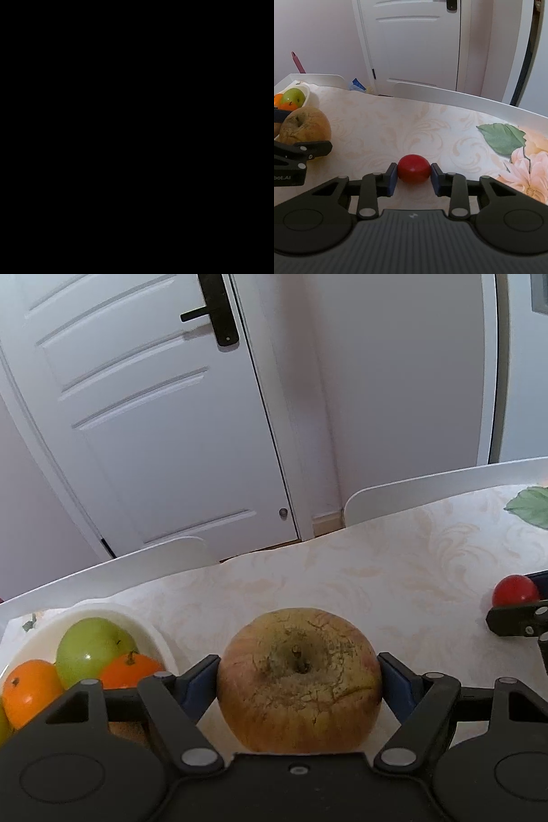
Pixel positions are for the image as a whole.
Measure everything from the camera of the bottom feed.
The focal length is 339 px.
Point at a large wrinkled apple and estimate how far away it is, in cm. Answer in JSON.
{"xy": [298, 677], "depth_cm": 12.0}
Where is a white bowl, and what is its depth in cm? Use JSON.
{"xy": [145, 632], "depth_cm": 19.2}
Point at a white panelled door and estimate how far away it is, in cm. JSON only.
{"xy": [145, 428], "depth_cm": 93.0}
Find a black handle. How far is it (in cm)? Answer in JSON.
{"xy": [212, 311], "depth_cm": 69.6}
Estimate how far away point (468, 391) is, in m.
0.285
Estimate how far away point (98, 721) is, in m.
0.068
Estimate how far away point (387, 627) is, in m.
0.203
